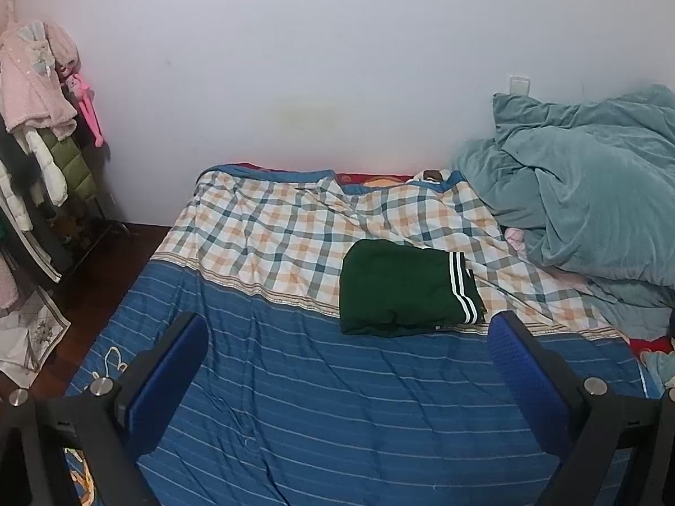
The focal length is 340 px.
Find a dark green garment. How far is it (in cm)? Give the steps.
Position in the image: (402, 295)
Edges: (339, 288), (476, 288)
Size in the image = 476 − 339 = 137 px
True size ≈ 37.0 cm
Distance = focal length × true size / size in the image = 340 × 37.0 / 137 = 91.8 cm
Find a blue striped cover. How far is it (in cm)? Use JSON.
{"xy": [343, 421], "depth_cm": 64.5}
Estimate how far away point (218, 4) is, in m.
1.094
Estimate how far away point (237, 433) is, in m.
0.616
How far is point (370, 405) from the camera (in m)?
0.674
